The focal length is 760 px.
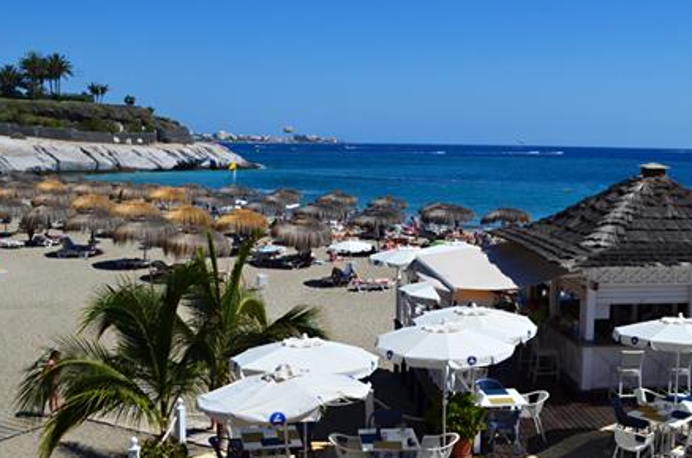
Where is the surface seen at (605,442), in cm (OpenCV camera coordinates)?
(303, 250, 869)

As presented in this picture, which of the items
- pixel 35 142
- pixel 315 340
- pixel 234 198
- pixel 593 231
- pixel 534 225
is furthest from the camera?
pixel 35 142

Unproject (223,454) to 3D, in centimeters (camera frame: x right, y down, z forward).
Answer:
(-144, 266, 902)

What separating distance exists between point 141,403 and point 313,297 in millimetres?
12456

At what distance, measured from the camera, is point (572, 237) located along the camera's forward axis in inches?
431

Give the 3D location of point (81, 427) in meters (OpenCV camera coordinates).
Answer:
(-3.55, 2.67, 10.40)

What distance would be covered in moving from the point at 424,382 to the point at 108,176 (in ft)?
227

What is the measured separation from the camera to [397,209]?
32.9 meters

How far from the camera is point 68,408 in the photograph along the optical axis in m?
6.98

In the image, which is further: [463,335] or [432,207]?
[432,207]

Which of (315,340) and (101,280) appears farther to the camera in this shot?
(101,280)

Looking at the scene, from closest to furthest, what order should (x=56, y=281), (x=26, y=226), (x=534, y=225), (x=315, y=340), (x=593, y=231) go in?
(x=315, y=340) < (x=593, y=231) < (x=534, y=225) < (x=56, y=281) < (x=26, y=226)

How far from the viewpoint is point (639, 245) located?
10.2 meters

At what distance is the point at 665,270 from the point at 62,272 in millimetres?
17737

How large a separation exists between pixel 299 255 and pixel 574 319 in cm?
1526

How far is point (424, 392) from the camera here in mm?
10081

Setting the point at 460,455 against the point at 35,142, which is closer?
the point at 460,455

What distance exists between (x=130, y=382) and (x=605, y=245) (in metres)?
6.28

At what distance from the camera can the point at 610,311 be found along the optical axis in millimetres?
10926

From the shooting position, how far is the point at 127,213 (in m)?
27.2

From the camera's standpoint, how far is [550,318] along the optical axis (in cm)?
1150

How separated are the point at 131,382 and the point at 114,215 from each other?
66.4ft

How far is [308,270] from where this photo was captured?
24.3 meters
